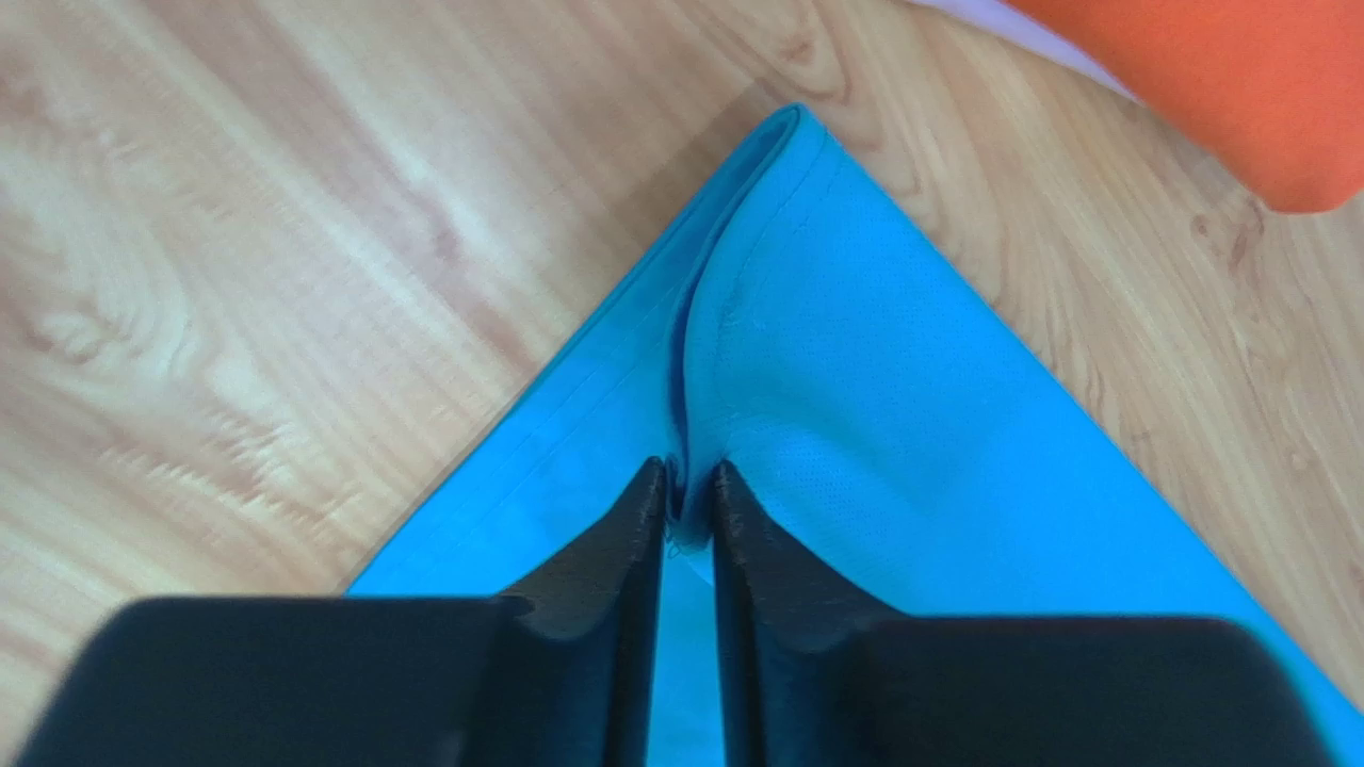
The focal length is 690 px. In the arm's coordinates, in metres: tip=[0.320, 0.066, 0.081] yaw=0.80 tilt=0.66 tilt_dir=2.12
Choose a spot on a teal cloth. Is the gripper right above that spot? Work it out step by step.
Teal cloth: pixel (793, 349)
Spot straight below the gripper: (648, 399)
Error right in the image ≈ 0.044 m
Error up in the image ≈ 0.015 m
Image right, in the arm's axes = (cos(yaw), sin(yaw)) = (cos(0.80), sin(0.80)) = (0.697, 0.717)
Image up, in the arm's axes = (-sin(yaw), cos(yaw)) = (-0.717, 0.697)
Move = error right × image right + error up × image up = 0.044 × (0.697, 0.717) + 0.015 × (-0.717, 0.697) = (0.020, 0.042) m
Target = tip + move = (0.320, 0.066) + (0.020, 0.042) = (0.340, 0.108) m
Length of the move = √(0.020² + 0.042²) = 0.047 m
Lined up (within 0.02 m)? 0.047 ≥ 0.02, so no
